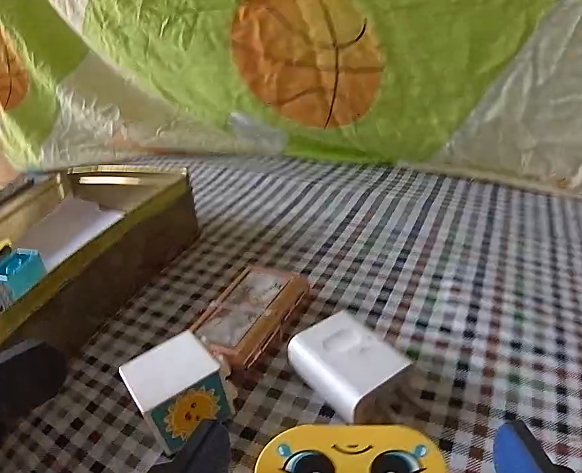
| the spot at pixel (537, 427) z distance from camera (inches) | 5.6 |
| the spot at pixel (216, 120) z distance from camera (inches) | 18.1 |
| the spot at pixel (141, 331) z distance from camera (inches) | 8.9 |
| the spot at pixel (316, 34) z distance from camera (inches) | 14.1 |
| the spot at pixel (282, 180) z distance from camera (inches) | 16.1 |
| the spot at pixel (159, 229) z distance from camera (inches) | 11.0 |
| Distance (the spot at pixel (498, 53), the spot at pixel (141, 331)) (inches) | 14.1 |
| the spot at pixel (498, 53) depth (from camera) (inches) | 12.0 |
